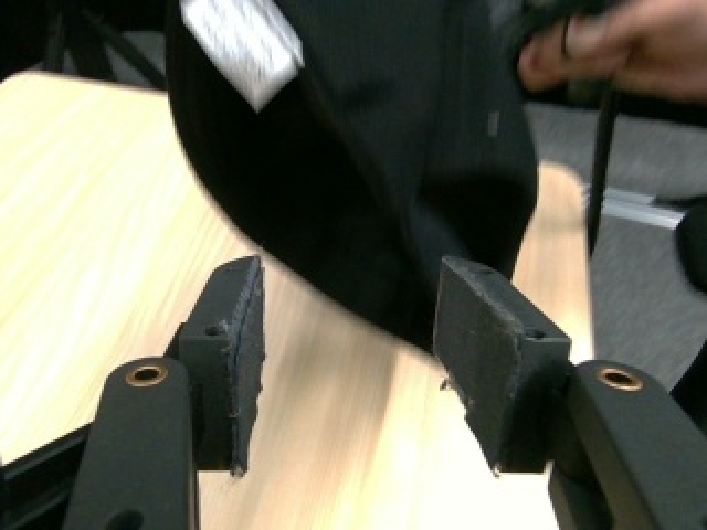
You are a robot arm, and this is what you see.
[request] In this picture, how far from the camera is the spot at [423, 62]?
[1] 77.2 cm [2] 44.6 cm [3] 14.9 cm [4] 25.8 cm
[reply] [3]
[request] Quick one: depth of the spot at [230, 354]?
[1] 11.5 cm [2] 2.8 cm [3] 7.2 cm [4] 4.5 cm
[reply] [3]
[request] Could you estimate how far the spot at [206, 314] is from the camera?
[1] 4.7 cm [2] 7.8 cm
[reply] [2]
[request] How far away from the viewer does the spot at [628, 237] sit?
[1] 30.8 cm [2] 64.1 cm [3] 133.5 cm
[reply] [3]
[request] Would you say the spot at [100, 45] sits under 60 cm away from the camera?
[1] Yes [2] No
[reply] [2]
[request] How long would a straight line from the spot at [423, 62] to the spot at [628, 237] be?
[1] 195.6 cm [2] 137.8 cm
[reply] [2]
